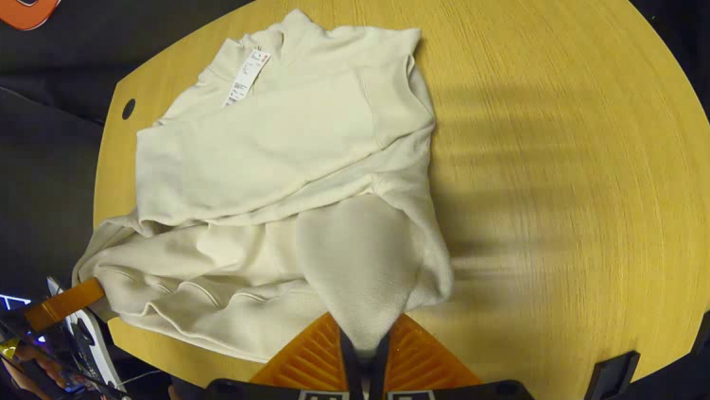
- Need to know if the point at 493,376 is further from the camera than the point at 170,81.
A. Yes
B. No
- B
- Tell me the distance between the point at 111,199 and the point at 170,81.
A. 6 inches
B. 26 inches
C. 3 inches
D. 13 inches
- D
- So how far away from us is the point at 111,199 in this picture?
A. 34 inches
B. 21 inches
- B
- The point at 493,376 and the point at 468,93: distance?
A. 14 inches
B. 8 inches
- A
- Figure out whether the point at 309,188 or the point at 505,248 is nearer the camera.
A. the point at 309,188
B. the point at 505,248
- B
